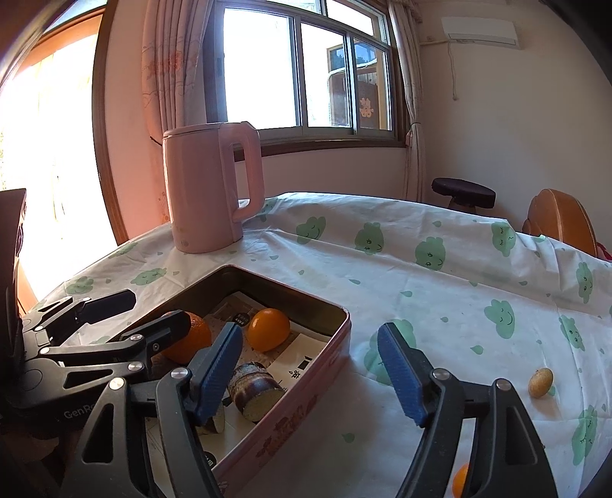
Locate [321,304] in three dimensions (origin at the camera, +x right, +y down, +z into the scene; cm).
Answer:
(1.0, 3.2, 18.5)

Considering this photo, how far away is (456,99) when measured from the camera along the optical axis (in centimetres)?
151.2

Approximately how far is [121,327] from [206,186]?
24.3 centimetres

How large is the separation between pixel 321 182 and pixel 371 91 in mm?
1093

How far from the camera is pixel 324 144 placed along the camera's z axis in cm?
134.2

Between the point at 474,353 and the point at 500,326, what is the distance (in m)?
0.061

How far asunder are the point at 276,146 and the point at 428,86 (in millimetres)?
1875

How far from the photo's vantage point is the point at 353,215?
35.3 centimetres

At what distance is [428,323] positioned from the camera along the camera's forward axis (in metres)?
0.205

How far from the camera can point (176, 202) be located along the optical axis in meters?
0.341

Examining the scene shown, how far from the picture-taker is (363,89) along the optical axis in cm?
152.8

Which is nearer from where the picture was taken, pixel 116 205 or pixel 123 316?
pixel 123 316

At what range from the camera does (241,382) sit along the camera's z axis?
0.133 meters

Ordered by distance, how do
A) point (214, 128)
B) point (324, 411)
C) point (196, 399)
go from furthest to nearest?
point (214, 128) → point (324, 411) → point (196, 399)

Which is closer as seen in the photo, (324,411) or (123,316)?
(324,411)

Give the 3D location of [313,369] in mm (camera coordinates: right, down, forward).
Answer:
(3, 62, 129)

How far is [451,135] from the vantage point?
173.9 cm

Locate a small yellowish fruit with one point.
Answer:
[540, 381]
